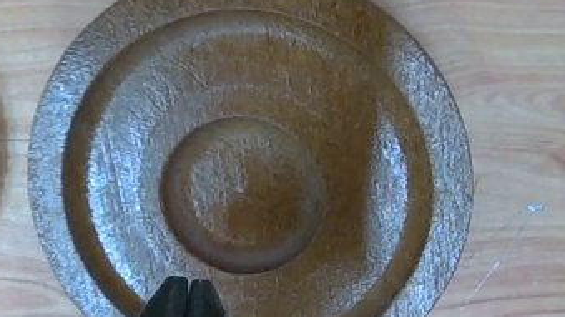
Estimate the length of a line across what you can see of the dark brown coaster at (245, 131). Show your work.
Physical size ≈ 10.8 cm
Edges: (38, 108), (468, 223)
Apparent size = √((468 - 38)² + (223 - 108)²) = 445 px
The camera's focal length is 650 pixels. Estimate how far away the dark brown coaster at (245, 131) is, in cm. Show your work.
Depth = focal length × physical size / apparent size = 650 × 10.8 / 445 = 15.8 cm
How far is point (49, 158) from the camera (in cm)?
16.4
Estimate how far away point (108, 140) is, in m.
0.162
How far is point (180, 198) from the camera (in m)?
0.164
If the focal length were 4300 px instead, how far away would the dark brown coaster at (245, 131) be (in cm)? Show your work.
Depth = focal length × physical size / apparent size = 4300 × 10.8 / 445 = 104.4 cm
